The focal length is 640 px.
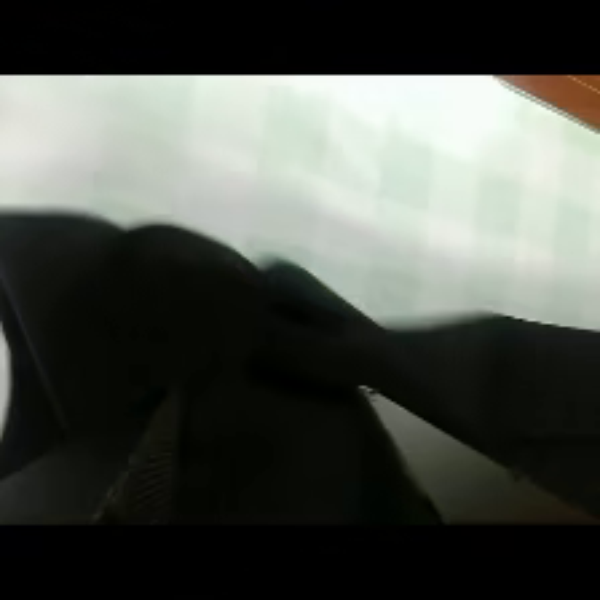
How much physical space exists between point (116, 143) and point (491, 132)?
0.790 ft

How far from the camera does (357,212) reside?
350 millimetres

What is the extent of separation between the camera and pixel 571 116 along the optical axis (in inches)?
17.39

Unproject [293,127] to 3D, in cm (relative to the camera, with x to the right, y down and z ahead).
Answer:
(0.7, -9.4, 32.8)

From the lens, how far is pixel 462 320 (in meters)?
0.389

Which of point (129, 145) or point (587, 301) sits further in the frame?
point (587, 301)

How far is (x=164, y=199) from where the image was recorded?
293mm

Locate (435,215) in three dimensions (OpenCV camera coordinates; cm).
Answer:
(9.2, -5.6, 37.9)

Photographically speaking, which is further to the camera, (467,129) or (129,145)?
(467,129)

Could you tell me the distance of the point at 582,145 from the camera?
0.449 metres

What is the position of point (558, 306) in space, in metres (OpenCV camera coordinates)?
(0.190, -0.003, 0.438)

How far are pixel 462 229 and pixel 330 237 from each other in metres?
0.098

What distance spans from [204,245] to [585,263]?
294mm

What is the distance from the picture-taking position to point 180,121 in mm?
296

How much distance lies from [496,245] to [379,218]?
96mm

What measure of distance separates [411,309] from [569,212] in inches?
6.23

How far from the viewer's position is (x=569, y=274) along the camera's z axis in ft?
1.455

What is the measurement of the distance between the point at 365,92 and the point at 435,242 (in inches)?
3.74

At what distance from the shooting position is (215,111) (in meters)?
0.305

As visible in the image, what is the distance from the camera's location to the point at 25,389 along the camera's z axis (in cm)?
26.3
